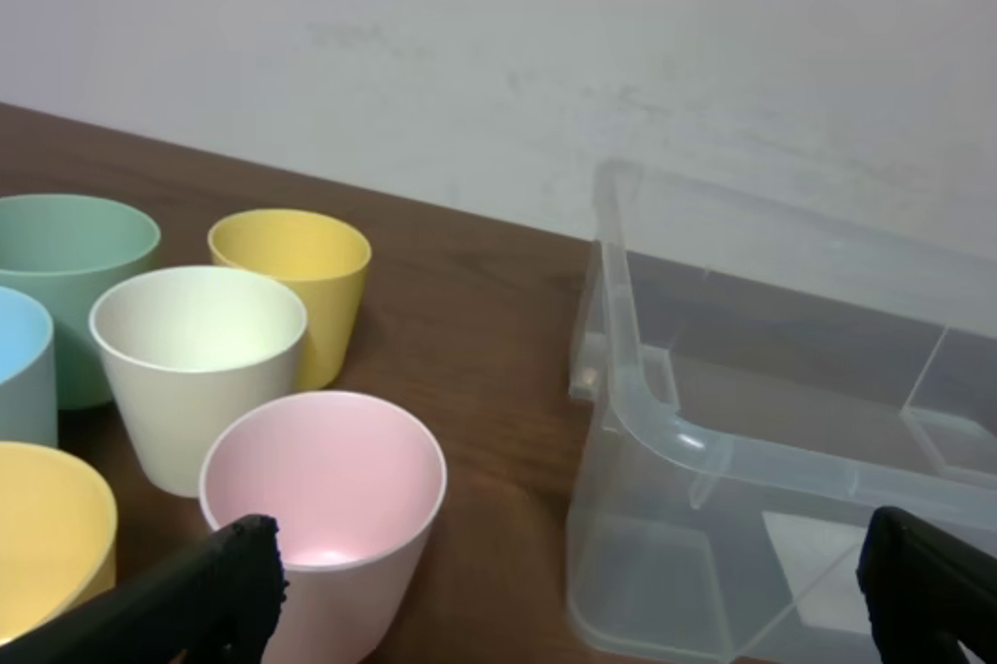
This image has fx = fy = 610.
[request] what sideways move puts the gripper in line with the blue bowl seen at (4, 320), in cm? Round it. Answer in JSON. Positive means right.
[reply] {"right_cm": -21}
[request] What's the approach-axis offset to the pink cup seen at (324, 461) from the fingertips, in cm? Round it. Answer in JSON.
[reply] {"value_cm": 12}
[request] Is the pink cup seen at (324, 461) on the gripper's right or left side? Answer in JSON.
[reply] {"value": "left"}
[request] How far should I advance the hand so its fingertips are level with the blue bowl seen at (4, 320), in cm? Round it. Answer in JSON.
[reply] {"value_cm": 14}
